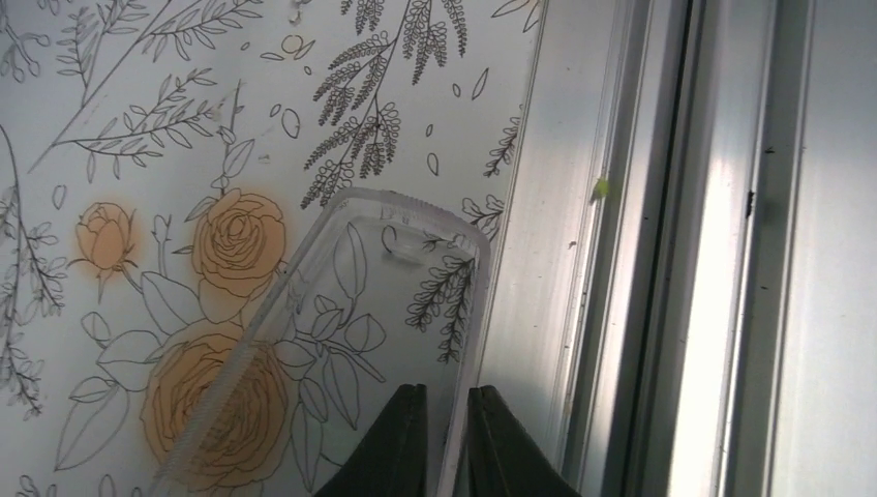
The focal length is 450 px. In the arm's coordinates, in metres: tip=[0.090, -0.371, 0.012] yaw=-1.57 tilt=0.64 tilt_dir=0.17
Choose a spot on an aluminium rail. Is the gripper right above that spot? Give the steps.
Aluminium rail: pixel (662, 260)
Spot straight below the gripper: (452, 404)
Offset right in the image ~ 0.049 m
Offset up in the image ~ 0.032 m
Image right, in the arm's axes = (cos(yaw), sin(yaw)) = (cos(-1.57), sin(-1.57)) = (0.001, -1.000)
Image up, in the arm's axes = (-sin(yaw), cos(yaw)) = (1.000, 0.001)
Move = offset right * image right + offset up * image up = 0.049 * (0.001, -1.000) + 0.032 * (1.000, 0.001) = (0.032, -0.049) m
New position = tip + move = (0.090, -0.371) + (0.032, -0.049) = (0.122, -0.420) m
Length of the move = sqrt(0.032**2 + (-0.049)**2) = 0.059 m
Lined up (within 0.02 m)? 0.059 >= 0.02, so no
